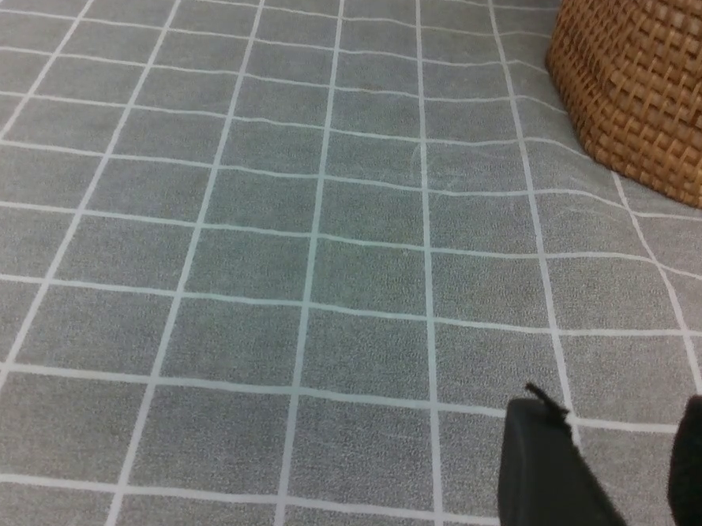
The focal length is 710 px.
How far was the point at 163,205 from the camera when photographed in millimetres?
285

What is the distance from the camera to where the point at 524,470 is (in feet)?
0.303

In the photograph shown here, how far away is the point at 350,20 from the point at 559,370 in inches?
10.29

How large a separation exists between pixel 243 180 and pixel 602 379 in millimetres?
162

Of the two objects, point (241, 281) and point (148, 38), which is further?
point (148, 38)

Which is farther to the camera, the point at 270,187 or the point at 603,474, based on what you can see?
the point at 270,187

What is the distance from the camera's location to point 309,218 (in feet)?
0.956

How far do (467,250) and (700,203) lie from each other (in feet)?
0.409

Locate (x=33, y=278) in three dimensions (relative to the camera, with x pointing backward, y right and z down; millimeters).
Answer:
(-248, -111, 6)

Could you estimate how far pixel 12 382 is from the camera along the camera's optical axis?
0.218 metres

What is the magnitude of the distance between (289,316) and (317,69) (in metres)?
0.176

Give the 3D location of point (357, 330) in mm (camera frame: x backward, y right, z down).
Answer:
(-252, 2, 24)

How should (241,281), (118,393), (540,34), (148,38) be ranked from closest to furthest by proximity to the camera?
1. (118,393)
2. (241,281)
3. (148,38)
4. (540,34)

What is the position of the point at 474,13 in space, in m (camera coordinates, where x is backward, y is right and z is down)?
(-0.451, 0.077, -0.157)

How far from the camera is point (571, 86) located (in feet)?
1.224

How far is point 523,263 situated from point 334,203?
82 mm

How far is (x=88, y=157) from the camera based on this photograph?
0.301m

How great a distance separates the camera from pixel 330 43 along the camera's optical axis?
1.314ft

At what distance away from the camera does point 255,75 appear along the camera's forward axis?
36.5 centimetres

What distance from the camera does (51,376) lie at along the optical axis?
221mm

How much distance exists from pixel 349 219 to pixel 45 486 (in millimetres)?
152

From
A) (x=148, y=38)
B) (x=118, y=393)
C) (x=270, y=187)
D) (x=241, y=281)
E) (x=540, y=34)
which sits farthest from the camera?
(x=540, y=34)

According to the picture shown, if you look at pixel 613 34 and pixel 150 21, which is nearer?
pixel 613 34
